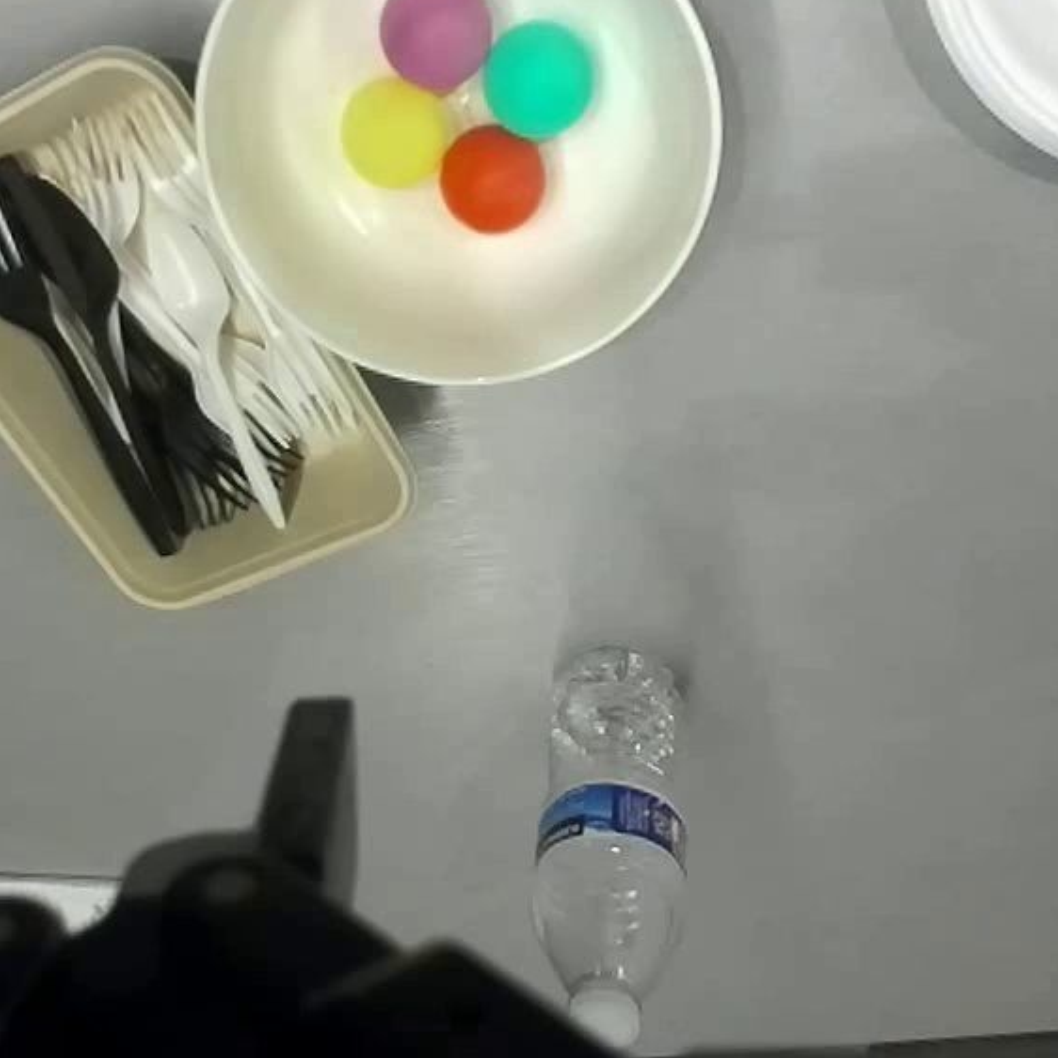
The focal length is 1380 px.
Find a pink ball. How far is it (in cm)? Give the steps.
Position in the image: (433, 31)
Endpoints: (384, 3), (487, 54)
Span in the image = √((487 − 384)² + (54 − 3)²) = 115 px
True span ≈ 3.9 cm
Depth = focal length × true span ÷ span in the image = 1380 × 3.9 ÷ 115 = 46.8 cm
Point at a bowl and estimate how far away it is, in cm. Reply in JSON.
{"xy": [543, 305], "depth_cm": 52.0}
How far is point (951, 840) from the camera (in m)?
0.708
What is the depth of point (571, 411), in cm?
59.1
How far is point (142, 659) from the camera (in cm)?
69.4
